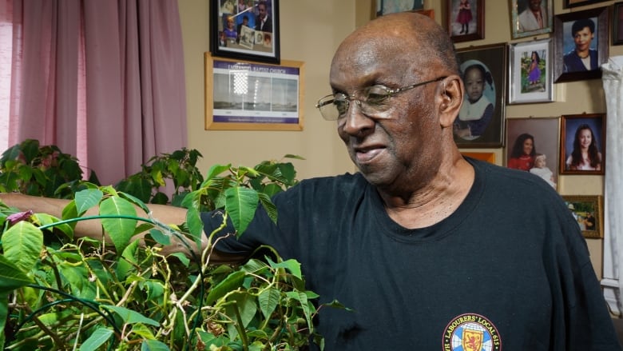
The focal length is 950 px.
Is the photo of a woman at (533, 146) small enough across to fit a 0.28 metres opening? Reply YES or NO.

YES.

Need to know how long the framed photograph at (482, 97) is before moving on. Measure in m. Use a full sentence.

Measured along its longest side, the framed photograph at (482, 97) is about 0.30 metres.

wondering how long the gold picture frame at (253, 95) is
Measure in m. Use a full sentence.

A ruler laid along the gold picture frame at (253, 95) would read about 0.29 metres.

